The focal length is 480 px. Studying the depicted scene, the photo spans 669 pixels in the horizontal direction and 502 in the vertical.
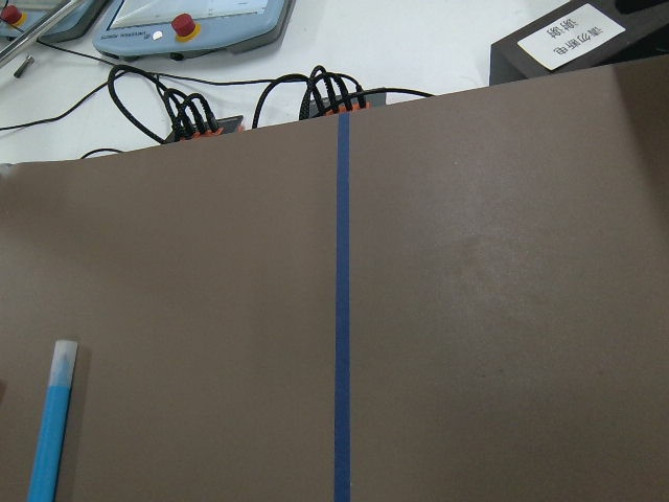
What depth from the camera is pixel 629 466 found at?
25.9cm

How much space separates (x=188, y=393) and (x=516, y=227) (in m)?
0.26

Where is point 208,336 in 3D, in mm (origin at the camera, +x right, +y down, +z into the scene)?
(-94, 65, 358)

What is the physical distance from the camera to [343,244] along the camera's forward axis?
0.37m

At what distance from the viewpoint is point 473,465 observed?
27.8 centimetres

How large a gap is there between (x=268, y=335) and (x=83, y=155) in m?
0.45

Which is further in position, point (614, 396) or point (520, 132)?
point (520, 132)

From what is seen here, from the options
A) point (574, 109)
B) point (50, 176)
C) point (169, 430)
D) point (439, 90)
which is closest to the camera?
point (169, 430)

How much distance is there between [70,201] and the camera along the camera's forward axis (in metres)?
0.46

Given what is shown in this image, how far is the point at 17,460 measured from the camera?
350 millimetres

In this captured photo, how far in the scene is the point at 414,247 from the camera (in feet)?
1.15

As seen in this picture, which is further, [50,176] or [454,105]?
[50,176]

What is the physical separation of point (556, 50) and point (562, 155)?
0.15 meters

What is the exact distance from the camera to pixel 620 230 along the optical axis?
0.32 m

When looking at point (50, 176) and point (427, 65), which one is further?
point (427, 65)

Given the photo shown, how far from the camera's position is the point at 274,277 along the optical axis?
367 millimetres

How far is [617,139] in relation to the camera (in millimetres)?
349

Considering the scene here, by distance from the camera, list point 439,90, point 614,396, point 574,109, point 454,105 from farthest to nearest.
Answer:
1. point 439,90
2. point 454,105
3. point 574,109
4. point 614,396

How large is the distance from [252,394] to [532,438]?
0.584 feet

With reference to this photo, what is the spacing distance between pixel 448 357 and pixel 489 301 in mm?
46

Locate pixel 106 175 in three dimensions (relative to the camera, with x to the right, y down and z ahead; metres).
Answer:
(-0.219, -0.071, 0.462)

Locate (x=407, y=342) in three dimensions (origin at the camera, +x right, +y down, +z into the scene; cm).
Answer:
(4.8, 6.2, 32.0)

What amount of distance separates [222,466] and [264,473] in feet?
0.10
